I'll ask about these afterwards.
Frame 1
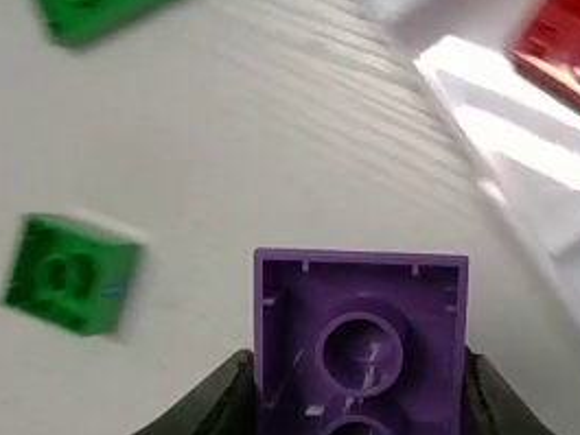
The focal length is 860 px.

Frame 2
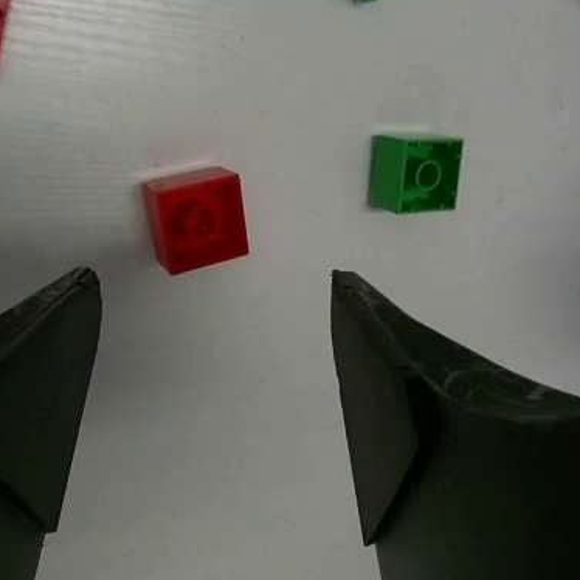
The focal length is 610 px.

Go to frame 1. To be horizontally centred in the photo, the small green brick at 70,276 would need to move right.
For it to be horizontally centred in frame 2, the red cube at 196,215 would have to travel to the right.
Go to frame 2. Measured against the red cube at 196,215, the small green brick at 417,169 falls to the right in the image.
